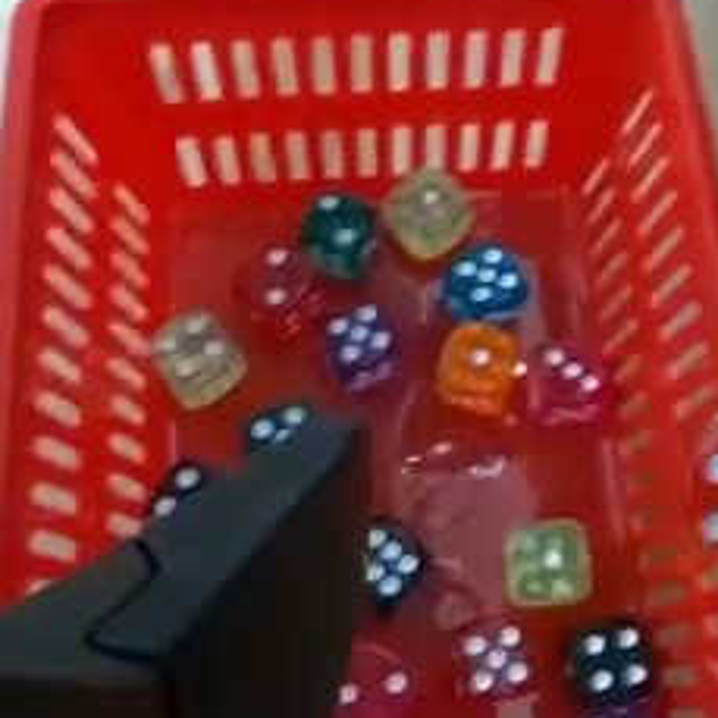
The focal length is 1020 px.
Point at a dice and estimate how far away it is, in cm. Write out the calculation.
Pixel: (609, 666)
Edges: (594, 625), (620, 702)
Span in the image = sqrt((620 - 594)^2 + (702 - 625)^2) = 81 px
Physical span ≈ 1.4 cm
Distance = focal length * physical span / span in the image = 1020 * 1.4 / 81 = 17.6 cm
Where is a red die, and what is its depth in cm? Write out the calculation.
Pixel: (569, 380)
Edges: (528, 384), (609, 384)
Span in the image = 609 - 528 = 81 px
Physical span ≈ 1.6 cm
Distance = focal length * physical span / span in the image = 1020 * 1.6 / 81 = 20.1 cm
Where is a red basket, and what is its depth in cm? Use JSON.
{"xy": [233, 92], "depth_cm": 19.0}
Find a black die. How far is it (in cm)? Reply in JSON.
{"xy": [393, 556], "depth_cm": 18.2}
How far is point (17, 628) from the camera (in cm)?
6.3
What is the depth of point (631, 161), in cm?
19.3
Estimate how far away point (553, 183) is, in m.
0.22
